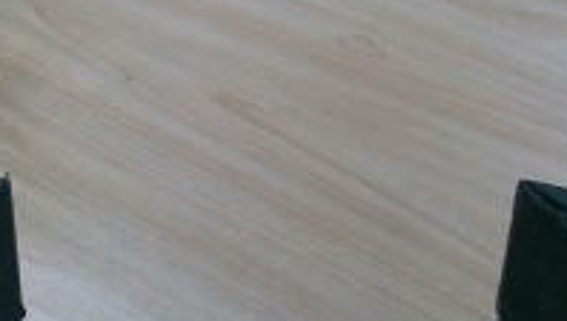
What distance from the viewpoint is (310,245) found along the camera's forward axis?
21.3 cm

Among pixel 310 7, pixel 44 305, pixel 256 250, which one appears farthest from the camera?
pixel 310 7

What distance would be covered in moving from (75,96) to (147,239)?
0.070 meters

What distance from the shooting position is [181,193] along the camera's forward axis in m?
0.217

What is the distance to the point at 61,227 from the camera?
0.663 ft

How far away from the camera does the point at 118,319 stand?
0.187m

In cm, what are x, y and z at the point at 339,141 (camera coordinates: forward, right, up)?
(24.1, 2.0, 0.7)

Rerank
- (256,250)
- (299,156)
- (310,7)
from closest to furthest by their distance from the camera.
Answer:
1. (256,250)
2. (299,156)
3. (310,7)

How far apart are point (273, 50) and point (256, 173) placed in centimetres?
6.4

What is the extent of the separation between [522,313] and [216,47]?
0.190m

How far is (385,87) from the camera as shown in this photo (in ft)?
0.857

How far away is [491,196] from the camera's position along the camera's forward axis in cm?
23.7

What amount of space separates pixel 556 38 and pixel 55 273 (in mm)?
236

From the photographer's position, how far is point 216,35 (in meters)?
0.265

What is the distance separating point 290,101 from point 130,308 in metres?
0.104

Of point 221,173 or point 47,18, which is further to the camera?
point 47,18

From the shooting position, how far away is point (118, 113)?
0.766ft

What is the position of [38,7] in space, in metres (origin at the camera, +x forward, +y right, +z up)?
(0.261, -0.107, 0.067)

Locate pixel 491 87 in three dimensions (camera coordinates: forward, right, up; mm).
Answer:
(270, 84, 30)

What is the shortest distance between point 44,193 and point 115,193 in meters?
0.025

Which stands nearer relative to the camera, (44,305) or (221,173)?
(44,305)

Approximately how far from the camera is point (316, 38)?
0.272m

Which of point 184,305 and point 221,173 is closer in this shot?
point 184,305
